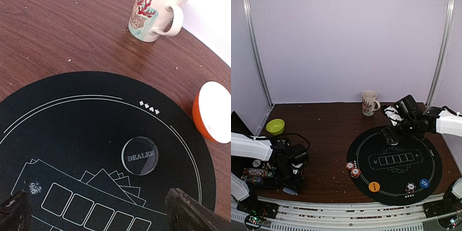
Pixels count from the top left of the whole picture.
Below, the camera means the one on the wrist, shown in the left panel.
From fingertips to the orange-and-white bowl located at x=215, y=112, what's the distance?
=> Approximately 29.6cm
